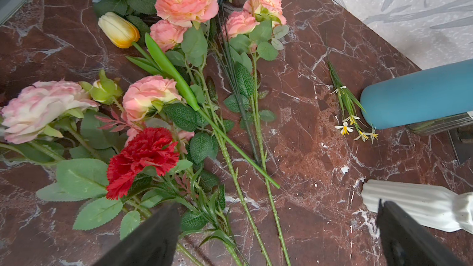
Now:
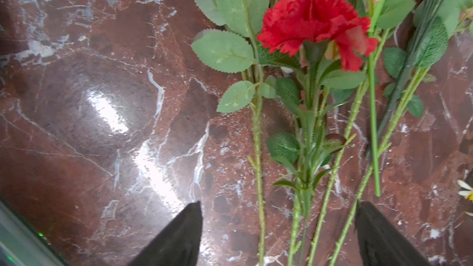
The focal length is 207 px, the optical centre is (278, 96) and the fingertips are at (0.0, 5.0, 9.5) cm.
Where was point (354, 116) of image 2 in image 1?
[228, 159]
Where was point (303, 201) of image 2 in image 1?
[225, 239]
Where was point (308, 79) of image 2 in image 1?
[166, 180]
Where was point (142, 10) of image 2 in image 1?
[28, 230]
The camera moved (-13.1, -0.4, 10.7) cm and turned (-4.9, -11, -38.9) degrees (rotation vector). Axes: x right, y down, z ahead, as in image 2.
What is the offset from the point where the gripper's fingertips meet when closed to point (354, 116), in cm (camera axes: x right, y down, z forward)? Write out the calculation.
In image 1: (228, 159)
Lens distortion: small
Corrected for the turn = (228, 159) rotated by (4.9, 11, 38.9) degrees = (245, 109)
Shift in x = 245 − 354 = -109 px
Pixels from centre = 245 − 278 = -33 px
Depth = (focal length × move right − pixels from centre × move ahead) / shift = (207 × (-13.1) − (-33) × 10.7) / (-109) = (-2711.7 − (-353.1)) / (-109) = -2358.6 / (-109) = 21.6 cm
Right of the camera = (x − centre x) × depth / focal length = (354 − 278) × 21.6 / 207 = 7.9 cm
Down from the camera = (y − centre y) × depth / focal length = (116 − 96) × 21.6 / 207 = 2.1 cm
Offset = (right, down, depth) − fingertips = (7.9, 2.1, 21.6) − (0.0, 5.0, 9.5) = (7.9, -2.9, 12.1) cm
Between the fingers? no
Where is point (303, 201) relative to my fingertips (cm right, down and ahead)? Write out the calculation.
In image 1: (225, 239)
Lens distortion: small
Corrected for the turn = (225, 239) rotated by (4.9, 11, 38.9) degrees = (201, 163)
Shift in x = 201 − 303 = -102 px
Pixels from centre = 201 − 278 = -77 px
Depth = (focal length × move right − pixels from centre × move ahead) / shift = (207 × (-13.1) − (-77) × 10.7) / (-102) = (-2711.7 − (-823.9)) / (-102) = -1887.8 / (-102) = 18.5 cm
Right of the camera ≈ 2.3 cm
Down from the camera ≈ 8.9 cm
Offset = (right, down, depth) − fingertips = (2.3, 8.9, 18.5) − (0.0, 5.0, 9.5) = (2.3, 3.9, 9.0) cm
Between the fingers? no
